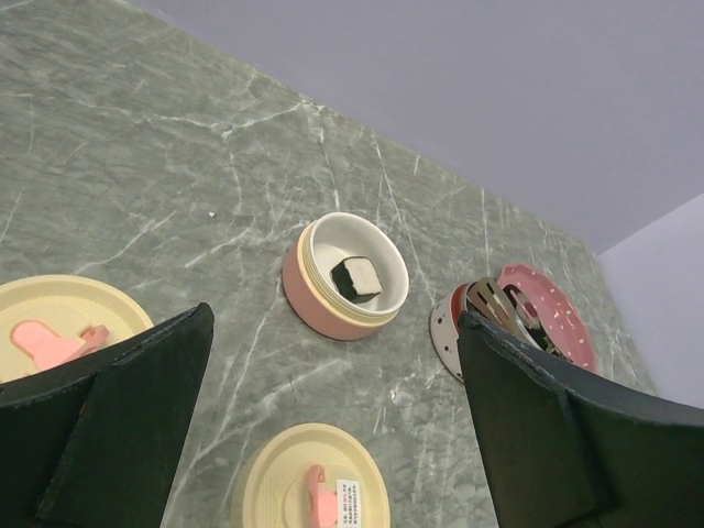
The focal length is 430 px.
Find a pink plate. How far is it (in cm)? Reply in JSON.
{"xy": [561, 321], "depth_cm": 64.8}
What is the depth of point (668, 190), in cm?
80.6
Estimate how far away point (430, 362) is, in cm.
45.8
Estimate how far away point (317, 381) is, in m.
0.369
